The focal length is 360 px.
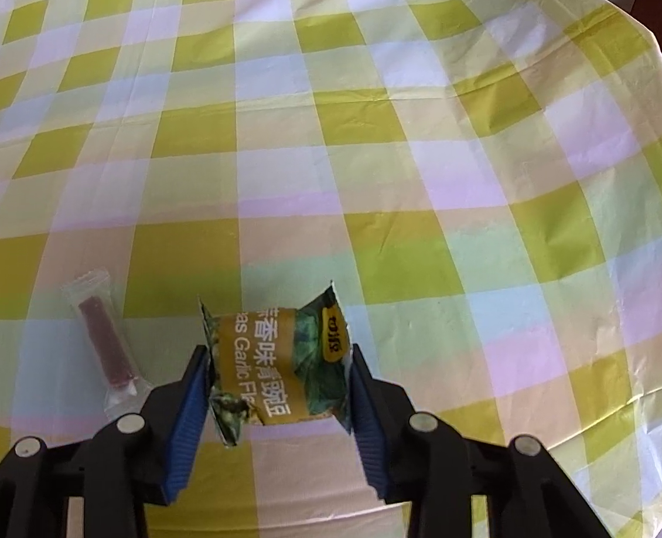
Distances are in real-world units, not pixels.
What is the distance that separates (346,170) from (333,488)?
17.0 cm

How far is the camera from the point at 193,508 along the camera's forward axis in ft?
0.354

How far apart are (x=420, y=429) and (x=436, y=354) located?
89mm

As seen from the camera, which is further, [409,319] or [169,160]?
[169,160]

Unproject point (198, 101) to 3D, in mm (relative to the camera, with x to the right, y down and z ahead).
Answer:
(-94, -125, 234)

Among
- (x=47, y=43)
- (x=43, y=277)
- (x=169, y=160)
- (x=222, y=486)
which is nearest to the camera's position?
(x=222, y=486)

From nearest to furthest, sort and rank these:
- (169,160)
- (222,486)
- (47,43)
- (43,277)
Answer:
(222,486) < (43,277) < (169,160) < (47,43)

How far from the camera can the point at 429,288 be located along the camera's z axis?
0.179 meters

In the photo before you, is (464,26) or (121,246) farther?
(464,26)

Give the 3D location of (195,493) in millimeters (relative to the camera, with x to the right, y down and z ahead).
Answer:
(-49, 87, 112)

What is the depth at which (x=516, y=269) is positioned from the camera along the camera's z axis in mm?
194

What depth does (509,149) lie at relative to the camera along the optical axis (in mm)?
224

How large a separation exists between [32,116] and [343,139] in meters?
0.265

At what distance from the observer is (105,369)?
0.120m

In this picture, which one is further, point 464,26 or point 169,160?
point 464,26

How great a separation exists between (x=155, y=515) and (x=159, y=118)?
9.59 inches

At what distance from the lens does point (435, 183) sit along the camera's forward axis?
21.7 centimetres

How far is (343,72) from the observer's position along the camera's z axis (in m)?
0.253

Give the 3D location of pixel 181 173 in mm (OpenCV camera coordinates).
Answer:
(-87, -57, 196)

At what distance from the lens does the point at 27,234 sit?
0.509 feet

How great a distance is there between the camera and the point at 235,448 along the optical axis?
125 millimetres

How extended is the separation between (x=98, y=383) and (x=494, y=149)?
274mm

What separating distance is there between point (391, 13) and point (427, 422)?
33.8 cm
